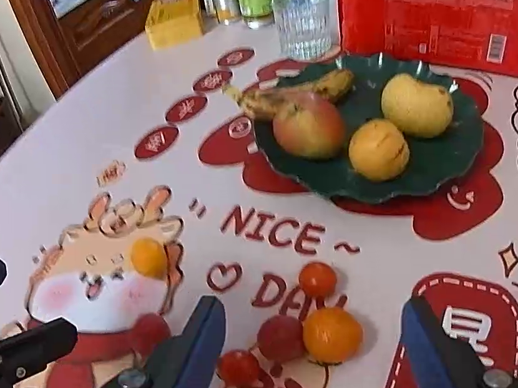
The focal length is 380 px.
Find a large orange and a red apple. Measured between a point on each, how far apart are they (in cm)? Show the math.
Large orange: pixel (334, 336), depth: about 23.3 cm
Red apple: pixel (309, 128), depth: about 33.1 cm
Difference in the image plane: about 15.2 cm
Depth difference = 33.1 - 23.3 = 9.8 cm
Total distance = sqrt(difference in the image plane^2 + depth difference^2) = sqrt(15.2^2 + 9.8^2) = 18.1 cm
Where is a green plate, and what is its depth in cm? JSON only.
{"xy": [441, 159], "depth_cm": 34.9}
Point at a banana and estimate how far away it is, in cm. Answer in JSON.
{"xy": [261, 105], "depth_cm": 37.6}
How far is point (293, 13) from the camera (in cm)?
47.6
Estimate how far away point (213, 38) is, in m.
0.604
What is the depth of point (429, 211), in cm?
32.7
